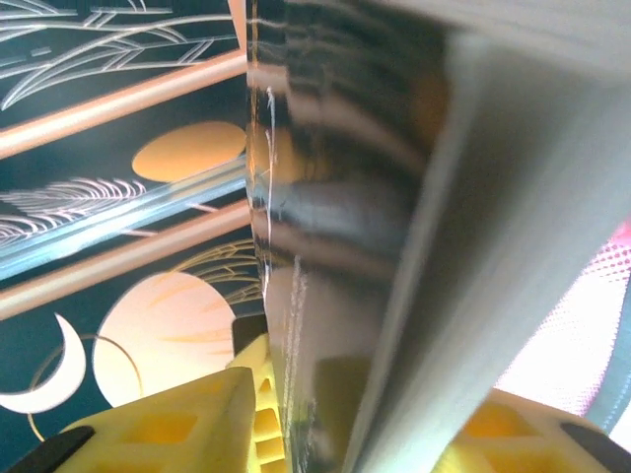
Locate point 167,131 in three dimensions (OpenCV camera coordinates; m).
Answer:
(-0.201, -0.148, 0.527)

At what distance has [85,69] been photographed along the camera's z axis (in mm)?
376

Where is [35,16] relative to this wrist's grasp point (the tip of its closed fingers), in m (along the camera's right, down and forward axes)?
(-0.227, -0.214, 0.217)

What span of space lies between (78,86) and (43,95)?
3.4 cm

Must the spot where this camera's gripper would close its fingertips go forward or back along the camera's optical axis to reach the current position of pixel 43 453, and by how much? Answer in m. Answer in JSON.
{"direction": "back", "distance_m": 0.036}

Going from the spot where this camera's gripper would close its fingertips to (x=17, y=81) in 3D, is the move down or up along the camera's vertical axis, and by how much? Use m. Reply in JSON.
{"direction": "up", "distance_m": 0.183}

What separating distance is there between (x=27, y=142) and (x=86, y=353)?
1.226 feet

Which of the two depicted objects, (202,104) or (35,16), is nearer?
(35,16)

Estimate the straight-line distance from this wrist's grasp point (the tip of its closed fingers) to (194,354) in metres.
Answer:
0.618

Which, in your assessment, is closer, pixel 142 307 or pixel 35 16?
pixel 35 16

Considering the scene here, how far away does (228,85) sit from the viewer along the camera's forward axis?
48.2cm

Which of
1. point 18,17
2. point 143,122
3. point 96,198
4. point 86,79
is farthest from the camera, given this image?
point 96,198

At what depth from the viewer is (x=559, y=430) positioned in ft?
0.198

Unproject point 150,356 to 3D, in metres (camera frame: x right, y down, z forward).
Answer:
(-0.278, 0.195, 0.654)

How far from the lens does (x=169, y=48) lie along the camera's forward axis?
1.284ft

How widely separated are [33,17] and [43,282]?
0.510 meters

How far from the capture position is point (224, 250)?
2.250 feet

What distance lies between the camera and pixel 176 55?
0.405 metres

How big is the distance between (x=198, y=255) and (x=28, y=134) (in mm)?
315

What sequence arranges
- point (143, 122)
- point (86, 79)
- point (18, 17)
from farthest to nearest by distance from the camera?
point (143, 122) → point (86, 79) → point (18, 17)

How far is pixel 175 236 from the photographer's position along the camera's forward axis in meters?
0.690

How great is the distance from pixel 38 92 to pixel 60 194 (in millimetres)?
229

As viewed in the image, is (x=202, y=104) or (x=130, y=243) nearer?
(x=202, y=104)

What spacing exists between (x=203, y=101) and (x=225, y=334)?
375 mm

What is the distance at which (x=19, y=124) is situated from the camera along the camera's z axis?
1.347ft

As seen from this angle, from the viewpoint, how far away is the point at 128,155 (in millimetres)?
545

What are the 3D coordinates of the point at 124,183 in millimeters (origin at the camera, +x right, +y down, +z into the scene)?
(-301, -90, 613)
